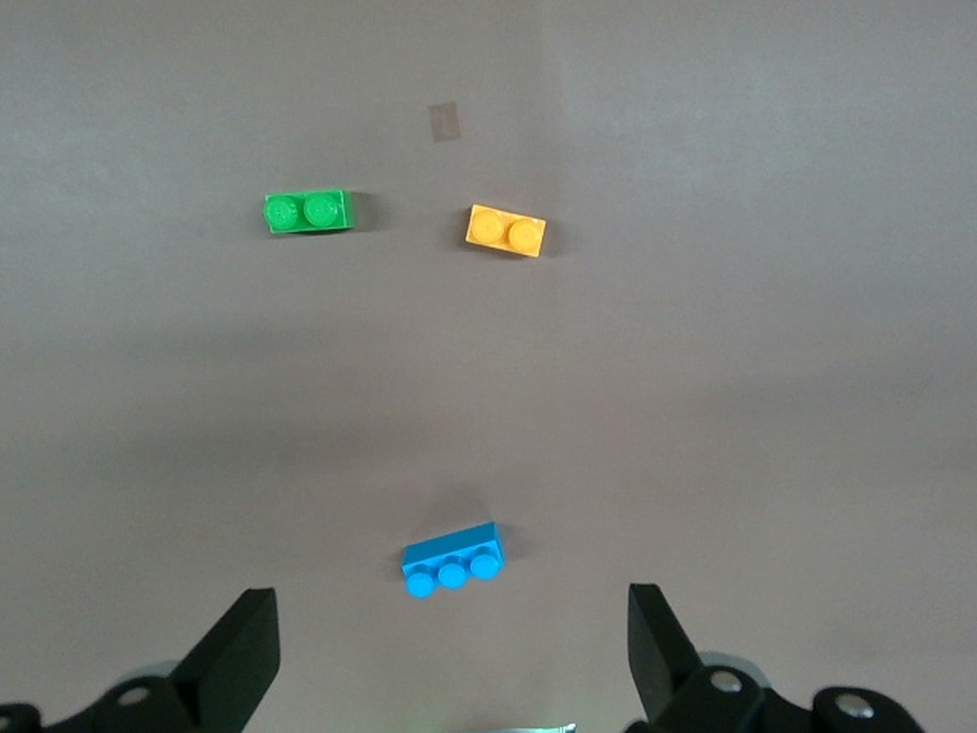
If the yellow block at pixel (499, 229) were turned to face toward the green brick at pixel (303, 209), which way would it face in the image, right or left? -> Left
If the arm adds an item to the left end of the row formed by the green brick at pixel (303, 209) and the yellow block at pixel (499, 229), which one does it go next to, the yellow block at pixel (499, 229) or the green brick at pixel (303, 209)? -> The green brick
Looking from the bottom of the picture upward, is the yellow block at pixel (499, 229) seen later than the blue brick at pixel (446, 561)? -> Yes
